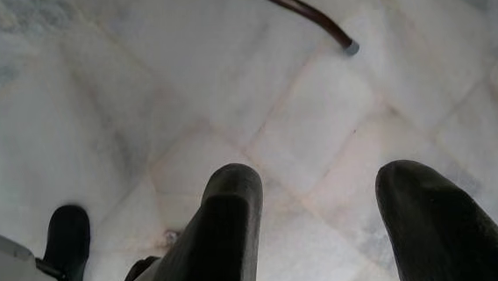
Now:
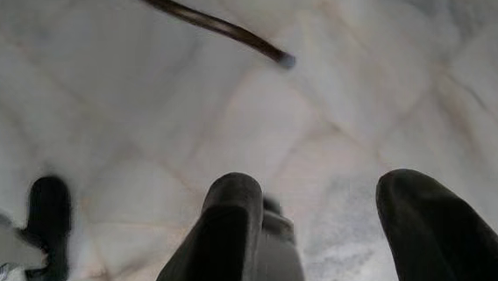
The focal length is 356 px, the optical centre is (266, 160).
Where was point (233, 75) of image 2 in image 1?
[299, 58]
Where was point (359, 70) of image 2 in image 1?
[417, 59]
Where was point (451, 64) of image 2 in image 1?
out of view
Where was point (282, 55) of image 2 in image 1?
[349, 40]
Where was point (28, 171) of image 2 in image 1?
[100, 141]
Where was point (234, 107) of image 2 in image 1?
[299, 88]
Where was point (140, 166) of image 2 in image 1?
[208, 140]
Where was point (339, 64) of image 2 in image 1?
[398, 52]
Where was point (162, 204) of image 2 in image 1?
hidden
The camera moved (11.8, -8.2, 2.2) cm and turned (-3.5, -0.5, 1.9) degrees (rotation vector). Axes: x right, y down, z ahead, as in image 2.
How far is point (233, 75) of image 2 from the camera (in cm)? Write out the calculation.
Same point in image 1: (299, 58)
Lens distortion: small
With the camera's turn undone = (299, 58) rotated by (3.5, 0.5, -1.9) degrees = (299, 33)
Disparity in x = 299 - 233 = 66 px
Pixels from centre = 299 - 266 = 33 px
Depth = (focal length * move right - pixels from centre * move ahead) / disparity = (356 * 11.8 - 33 * 2.2) / 66 = (4200.8 - 72.6) / 66 = 4128.2 / 66 = 62.5 cm
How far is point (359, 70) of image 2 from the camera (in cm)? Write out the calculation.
Same point in image 1: (417, 59)
Lens distortion: small
With the camera's turn undone = (417, 59) rotated by (3.5, 0.5, -1.9) degrees = (420, 29)
Disparity in x = 420 - 359 = 61 px
Pixels from centre = 420 - 266 = 154 px
Depth = (focal length * move right - pixels from centre * move ahead) / disparity = (356 * 11.8 - 154 * 2.2) / 61 = (4200.8 - 338.8) / 61 = 3862 / 61 = 63.3 cm
